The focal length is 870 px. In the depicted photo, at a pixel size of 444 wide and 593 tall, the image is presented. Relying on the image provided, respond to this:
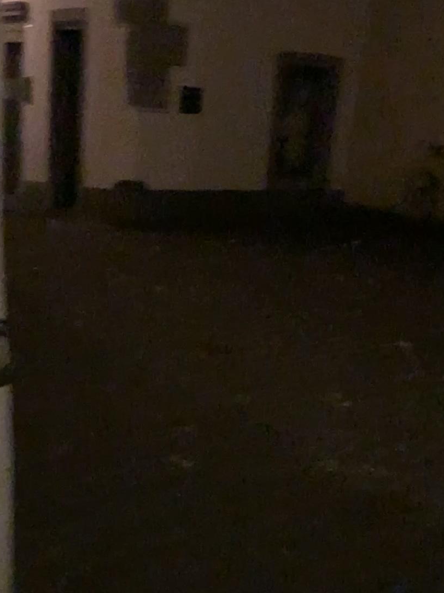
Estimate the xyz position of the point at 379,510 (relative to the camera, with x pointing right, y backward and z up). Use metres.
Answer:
(0.54, -2.92, -0.73)

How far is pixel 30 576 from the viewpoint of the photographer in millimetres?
2324

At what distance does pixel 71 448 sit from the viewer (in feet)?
10.4

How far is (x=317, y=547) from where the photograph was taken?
8.62 feet

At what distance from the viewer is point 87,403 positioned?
144 inches

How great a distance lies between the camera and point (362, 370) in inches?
176

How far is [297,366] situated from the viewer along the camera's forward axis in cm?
446

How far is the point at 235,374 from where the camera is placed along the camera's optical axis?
4.25 metres

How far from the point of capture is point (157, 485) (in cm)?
294

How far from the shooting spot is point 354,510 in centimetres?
290
